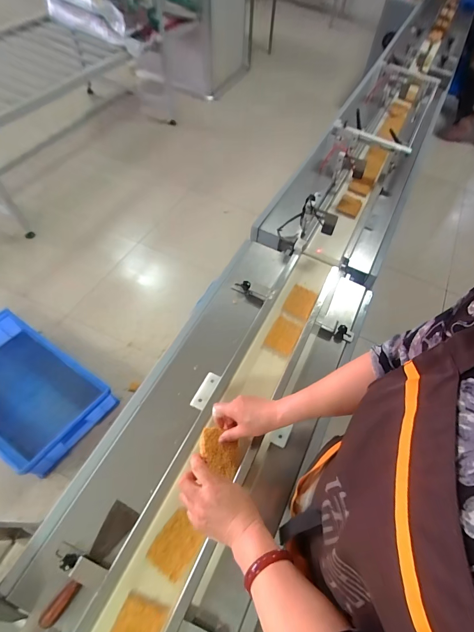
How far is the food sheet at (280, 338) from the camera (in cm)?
76.7
